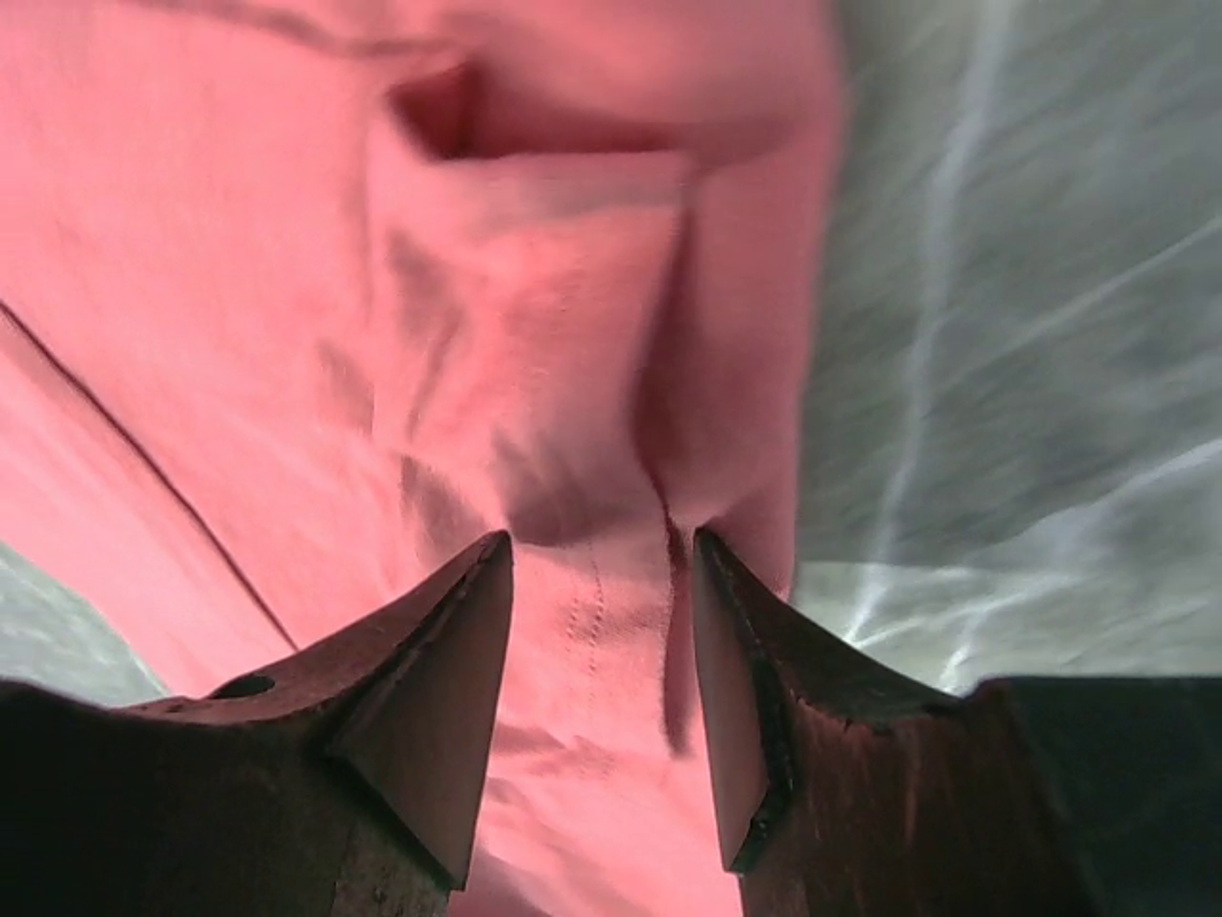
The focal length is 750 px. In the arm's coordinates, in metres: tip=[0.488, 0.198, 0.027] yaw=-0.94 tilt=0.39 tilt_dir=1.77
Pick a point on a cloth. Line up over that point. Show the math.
Cloth: at (375, 285)
Going straight down, the gripper lands at: (599, 547)
Error right in the image ≈ -0.039 m
Error up in the image ≈ 0.051 m
Image right, in the arm's axes = (cos(yaw), sin(yaw)) = (cos(-0.94), sin(-0.94)) = (0.590, -0.808)
Image up, in the arm's axes = (-sin(yaw), cos(yaw)) = (0.808, 0.590)
Move = error right × image right + error up × image up = -0.039 × (0.590, -0.808) + 0.051 × (0.808, 0.590) = (0.018, 0.062) m
New position = tip + move = (0.488, 0.198) + (0.018, 0.062) = (0.506, 0.260) m
Distance to move = √(0.018² + 0.062²) = 0.065 m
Lined up before the move (within 0.02 m)? 0.065 ≥ 0.02, so no
